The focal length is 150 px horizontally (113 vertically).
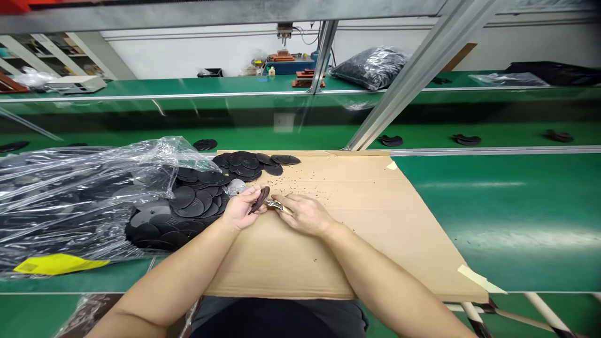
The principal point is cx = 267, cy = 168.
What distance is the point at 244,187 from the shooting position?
1.291 ft

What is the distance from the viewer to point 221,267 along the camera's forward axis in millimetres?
283

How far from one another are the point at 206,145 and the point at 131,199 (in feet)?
1.038

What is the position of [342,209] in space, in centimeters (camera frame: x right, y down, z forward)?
(18.3, 13.4, 35.9)

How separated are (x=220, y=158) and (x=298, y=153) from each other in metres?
0.250

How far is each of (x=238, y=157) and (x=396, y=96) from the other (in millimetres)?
405

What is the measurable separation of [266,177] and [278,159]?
90 mm

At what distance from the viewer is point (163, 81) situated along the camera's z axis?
2.014 m

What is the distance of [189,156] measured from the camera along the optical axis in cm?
40.1

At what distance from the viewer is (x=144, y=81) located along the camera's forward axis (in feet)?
6.510

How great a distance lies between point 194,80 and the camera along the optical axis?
1.963 m

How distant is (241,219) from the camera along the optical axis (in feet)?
0.965

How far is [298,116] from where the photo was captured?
4.653ft

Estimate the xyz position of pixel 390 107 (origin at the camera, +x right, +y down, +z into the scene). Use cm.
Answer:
(26.0, -16.8, 31.0)

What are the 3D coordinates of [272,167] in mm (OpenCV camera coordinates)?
(17, -1, 446)

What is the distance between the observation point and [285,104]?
1.654 metres
